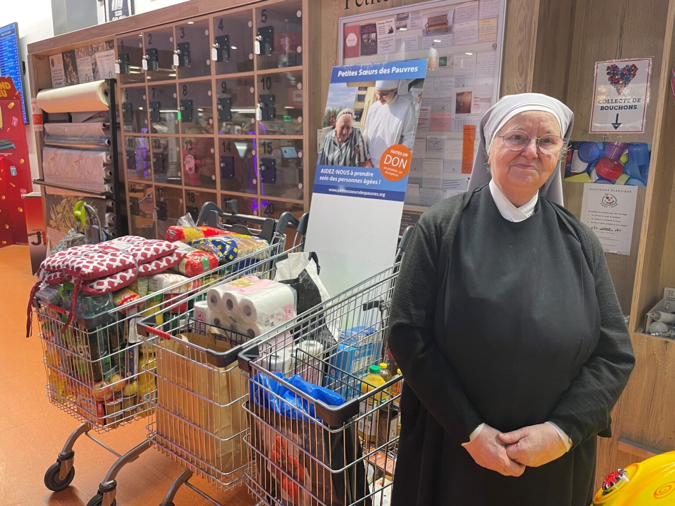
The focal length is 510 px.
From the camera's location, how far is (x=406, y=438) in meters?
1.35

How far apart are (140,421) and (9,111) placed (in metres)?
5.42

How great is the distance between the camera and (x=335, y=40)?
2783 mm

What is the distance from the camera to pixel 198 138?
3617 mm

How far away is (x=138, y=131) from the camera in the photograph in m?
4.13

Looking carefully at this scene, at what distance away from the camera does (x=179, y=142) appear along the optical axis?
12.3 feet

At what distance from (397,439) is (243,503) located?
1166mm

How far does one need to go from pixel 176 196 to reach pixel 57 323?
2058mm

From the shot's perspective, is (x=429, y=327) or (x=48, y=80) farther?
(x=48, y=80)

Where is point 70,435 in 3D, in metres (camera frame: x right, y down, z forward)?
(-1.20, 0.83, 2.32)

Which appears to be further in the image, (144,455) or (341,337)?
(144,455)

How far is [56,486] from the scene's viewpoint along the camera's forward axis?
2312 millimetres

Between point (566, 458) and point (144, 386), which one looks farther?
point (144, 386)

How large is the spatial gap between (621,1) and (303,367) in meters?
2.00

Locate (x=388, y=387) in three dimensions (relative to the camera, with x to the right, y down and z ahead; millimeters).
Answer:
(143, 380, 1450)

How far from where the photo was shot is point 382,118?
7.59 ft

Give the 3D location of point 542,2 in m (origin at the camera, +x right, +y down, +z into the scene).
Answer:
(0.82, -1.00, 2.06)

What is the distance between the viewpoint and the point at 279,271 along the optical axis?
2189mm

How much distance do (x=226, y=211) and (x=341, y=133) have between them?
1.37 meters

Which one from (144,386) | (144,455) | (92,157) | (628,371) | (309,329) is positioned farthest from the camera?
(92,157)

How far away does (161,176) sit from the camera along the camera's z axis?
3973 millimetres

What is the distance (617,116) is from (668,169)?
36 centimetres

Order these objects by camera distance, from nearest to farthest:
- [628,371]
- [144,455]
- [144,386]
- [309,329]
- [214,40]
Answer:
[628,371] < [309,329] < [144,386] < [144,455] < [214,40]
